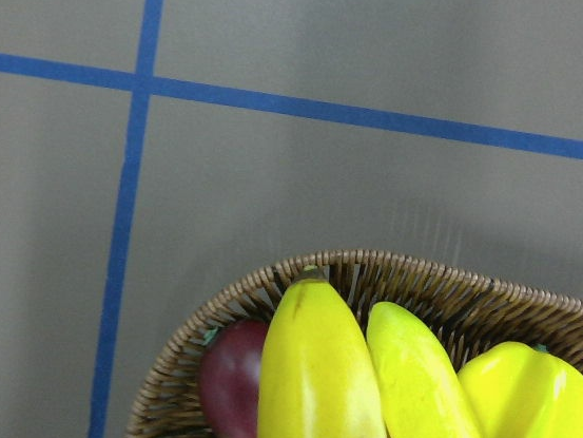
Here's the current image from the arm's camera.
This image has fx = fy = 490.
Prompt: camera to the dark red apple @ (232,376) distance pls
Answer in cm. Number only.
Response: 21.8

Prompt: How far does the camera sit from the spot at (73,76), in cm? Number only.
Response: 26.8

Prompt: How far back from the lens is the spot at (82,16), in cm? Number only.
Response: 26.7

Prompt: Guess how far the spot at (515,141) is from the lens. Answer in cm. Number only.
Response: 27.7

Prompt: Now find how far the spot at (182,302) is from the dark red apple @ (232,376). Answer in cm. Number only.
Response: 7.2

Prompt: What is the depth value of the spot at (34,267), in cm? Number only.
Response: 27.3

